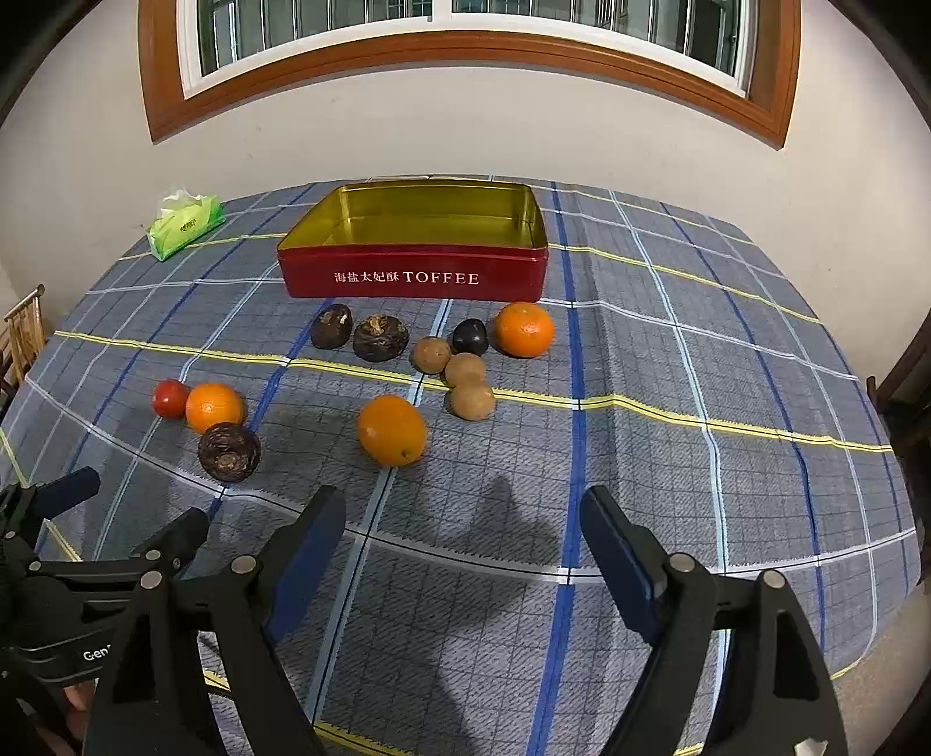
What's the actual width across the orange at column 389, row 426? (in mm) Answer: 40 mm
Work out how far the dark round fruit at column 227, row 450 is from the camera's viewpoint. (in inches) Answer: 6.7 in
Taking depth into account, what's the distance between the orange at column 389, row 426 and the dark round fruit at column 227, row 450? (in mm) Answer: 99 mm
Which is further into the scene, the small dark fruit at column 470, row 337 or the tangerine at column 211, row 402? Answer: the small dark fruit
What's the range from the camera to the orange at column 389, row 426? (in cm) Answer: 17.9 cm
